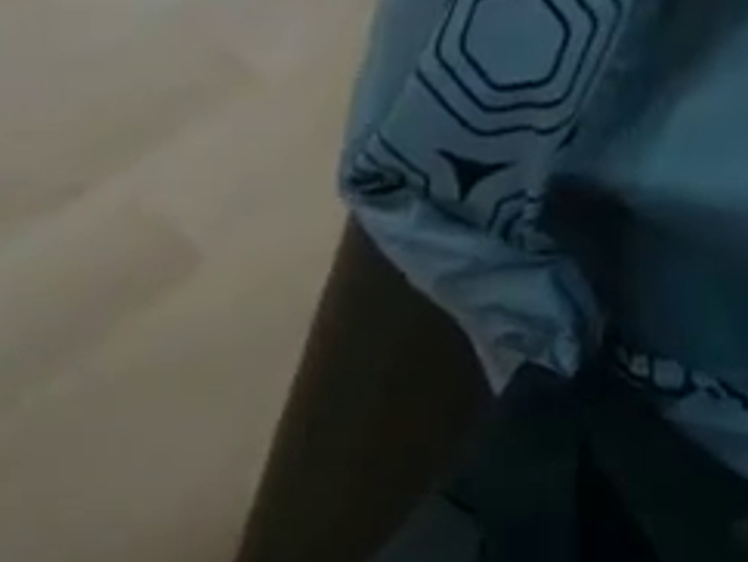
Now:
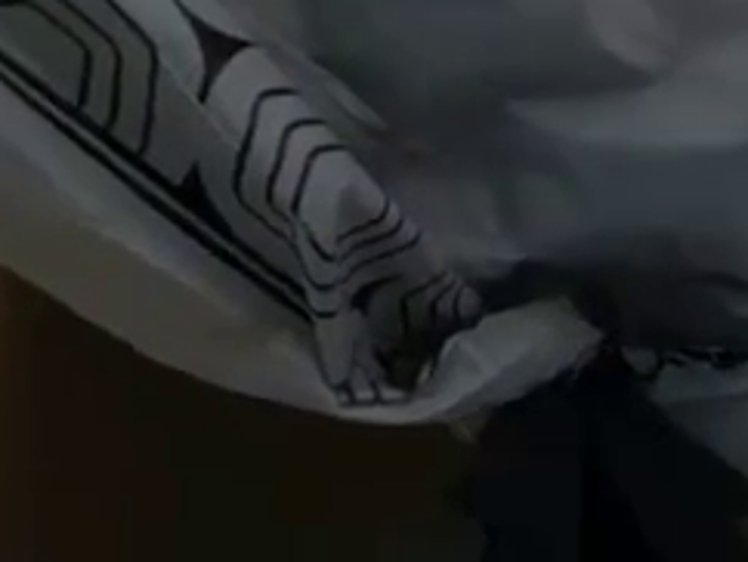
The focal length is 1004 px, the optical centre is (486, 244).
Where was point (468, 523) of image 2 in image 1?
on the gripper
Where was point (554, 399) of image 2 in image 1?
on the gripper
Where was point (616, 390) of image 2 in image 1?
on the gripper
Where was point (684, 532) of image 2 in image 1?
on the gripper
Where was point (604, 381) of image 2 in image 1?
on the gripper
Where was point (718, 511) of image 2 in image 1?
on the gripper
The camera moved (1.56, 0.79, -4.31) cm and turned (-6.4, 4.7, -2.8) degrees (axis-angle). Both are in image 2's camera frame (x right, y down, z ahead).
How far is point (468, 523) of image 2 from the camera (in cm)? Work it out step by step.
In image 1: it moves with the camera, so can't triangulate
Depth by eye ≈ 7.0 cm
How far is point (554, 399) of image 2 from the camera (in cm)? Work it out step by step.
In image 1: it moves with the camera, so can't triangulate
Depth by eye ≈ 9.6 cm
